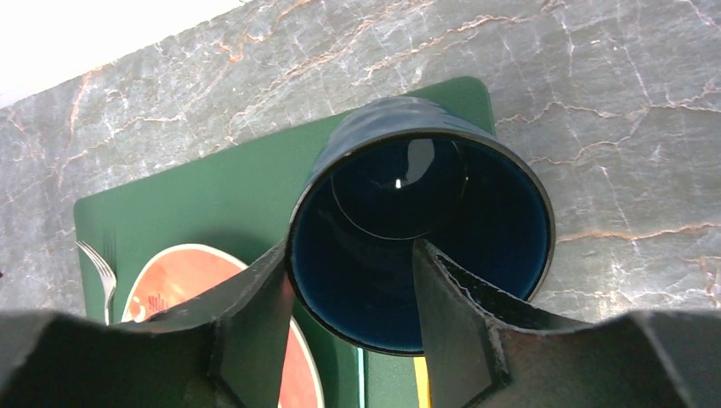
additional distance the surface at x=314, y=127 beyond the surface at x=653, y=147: 8.6 cm
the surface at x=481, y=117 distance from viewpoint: 19.9 cm
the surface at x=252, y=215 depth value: 27.9 cm
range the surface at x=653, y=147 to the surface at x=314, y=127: 18.7 cm
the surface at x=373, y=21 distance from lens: 22.7 cm
